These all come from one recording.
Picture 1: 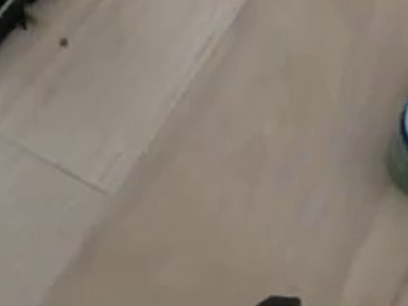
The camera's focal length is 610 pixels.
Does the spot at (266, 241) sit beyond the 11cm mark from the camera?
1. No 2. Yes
2

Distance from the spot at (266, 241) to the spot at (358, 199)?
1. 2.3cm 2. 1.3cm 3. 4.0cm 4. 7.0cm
1

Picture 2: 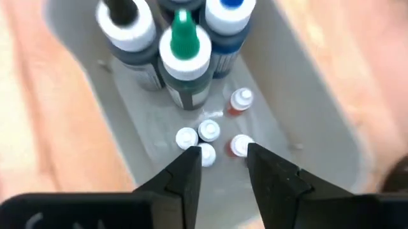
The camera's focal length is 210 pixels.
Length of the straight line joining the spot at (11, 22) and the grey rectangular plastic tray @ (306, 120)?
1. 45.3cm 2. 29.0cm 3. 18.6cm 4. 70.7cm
2

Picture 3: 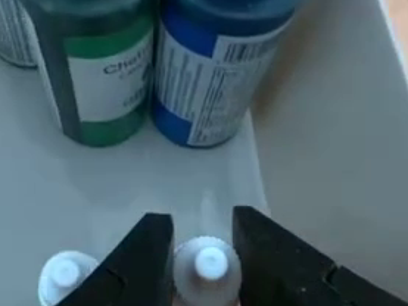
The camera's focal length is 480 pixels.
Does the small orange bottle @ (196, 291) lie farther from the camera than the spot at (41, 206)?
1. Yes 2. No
2

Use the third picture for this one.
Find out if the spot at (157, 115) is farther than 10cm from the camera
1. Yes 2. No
1

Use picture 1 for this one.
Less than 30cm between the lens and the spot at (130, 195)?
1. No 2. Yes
2

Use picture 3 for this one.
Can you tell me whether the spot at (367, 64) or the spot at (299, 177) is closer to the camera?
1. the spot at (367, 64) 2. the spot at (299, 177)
1

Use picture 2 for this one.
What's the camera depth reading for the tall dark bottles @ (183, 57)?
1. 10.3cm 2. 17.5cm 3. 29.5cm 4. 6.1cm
1

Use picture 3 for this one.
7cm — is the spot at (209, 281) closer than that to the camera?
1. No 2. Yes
1

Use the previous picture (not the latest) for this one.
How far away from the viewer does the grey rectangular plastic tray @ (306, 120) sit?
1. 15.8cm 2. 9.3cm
1

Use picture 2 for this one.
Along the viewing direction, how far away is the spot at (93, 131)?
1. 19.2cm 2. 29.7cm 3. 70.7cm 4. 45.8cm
1

